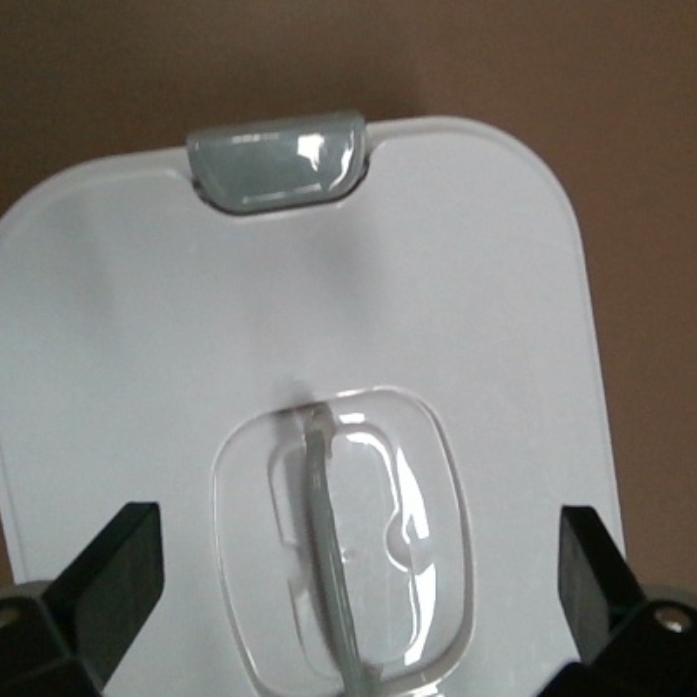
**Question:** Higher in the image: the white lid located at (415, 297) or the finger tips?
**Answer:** The white lid located at (415, 297) is higher in the image.

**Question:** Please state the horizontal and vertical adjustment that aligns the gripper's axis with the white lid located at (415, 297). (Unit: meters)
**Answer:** The gripper should go 0.015 meters to the right and 0.049 meters up.

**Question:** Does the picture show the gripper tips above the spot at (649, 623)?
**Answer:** Yes.

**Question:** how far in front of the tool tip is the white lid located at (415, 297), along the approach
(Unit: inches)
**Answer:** Around 4.1 inches to go.

